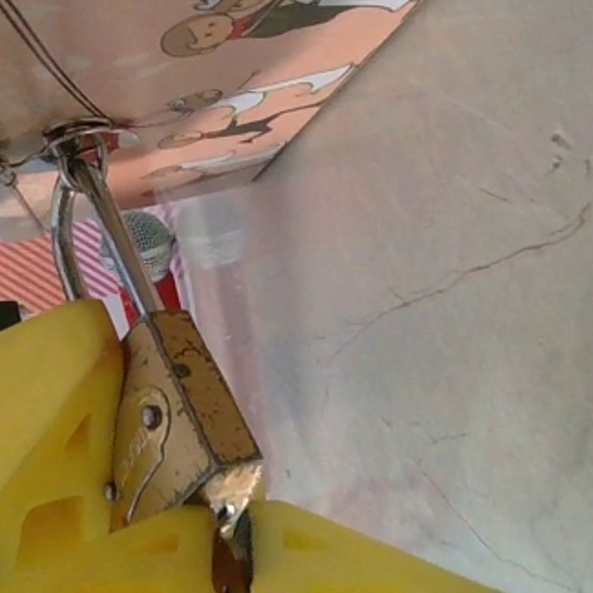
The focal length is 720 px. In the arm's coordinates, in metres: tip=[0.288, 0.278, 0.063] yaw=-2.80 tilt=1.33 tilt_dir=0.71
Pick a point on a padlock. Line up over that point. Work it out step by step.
Padlock: at (181, 438)
Spot straight below the gripper: (575, 444)
Gap right in the image ≈ -0.010 m
Gap up in the image ≈ 0.011 m
Image right, in the arm's axes = (cos(yaw), sin(yaw)) = (cos(-2.80), sin(-2.80)) = (-0.942, -0.335)
Image up, in the arm's axes = (-sin(yaw), cos(yaw)) = (0.335, -0.942)
Move = gap right × image right + gap up × image up = -0.010 × (-0.942, -0.335) + 0.011 × (0.335, -0.942) = (0.013, -0.007) m
New position = tip + move = (0.288, 0.278) + (0.013, -0.007) = (0.301, 0.271) m
Distance to move = √(0.013² + (-0.007)²) = 0.015 m
Lined up before the move (within 0.02 m)? 0.015 < 0.02, so yes
